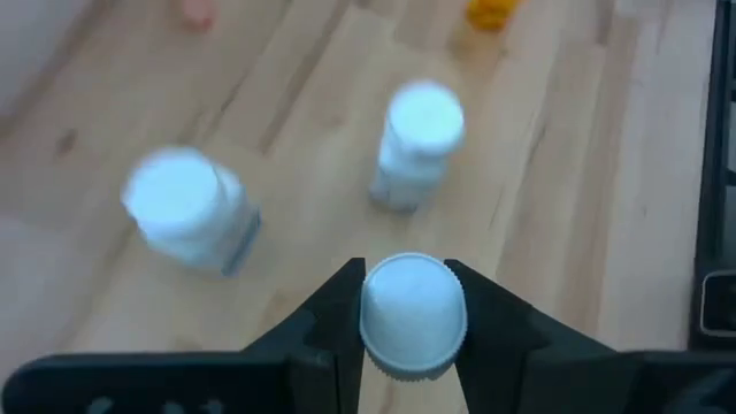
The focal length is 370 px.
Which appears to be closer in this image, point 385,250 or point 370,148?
point 385,250

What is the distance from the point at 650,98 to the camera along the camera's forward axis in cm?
31.3

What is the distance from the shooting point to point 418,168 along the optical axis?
0.197 meters

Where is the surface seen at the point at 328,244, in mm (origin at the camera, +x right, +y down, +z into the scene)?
(-28, 22, 247)

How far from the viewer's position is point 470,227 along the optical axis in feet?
0.857

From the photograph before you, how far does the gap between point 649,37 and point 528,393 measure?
0.403m

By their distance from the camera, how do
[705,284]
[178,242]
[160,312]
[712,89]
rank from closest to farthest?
1. [178,242]
2. [160,312]
3. [705,284]
4. [712,89]

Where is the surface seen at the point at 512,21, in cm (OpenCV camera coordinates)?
(12.3, -16.5, 32.1)

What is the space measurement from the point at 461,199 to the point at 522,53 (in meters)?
0.147

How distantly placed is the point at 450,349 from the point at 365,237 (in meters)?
0.170

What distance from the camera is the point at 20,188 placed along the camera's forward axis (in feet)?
0.773

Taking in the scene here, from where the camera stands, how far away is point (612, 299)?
0.256 meters

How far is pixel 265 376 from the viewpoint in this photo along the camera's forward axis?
3.5 centimetres

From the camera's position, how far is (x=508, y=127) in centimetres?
28.9

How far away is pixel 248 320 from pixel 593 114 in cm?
30.4

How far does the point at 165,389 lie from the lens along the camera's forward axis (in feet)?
0.118

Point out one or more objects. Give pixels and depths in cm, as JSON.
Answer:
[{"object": "white cap", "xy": [380, 344], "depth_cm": 8.2}]

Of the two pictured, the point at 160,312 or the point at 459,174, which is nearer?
the point at 160,312
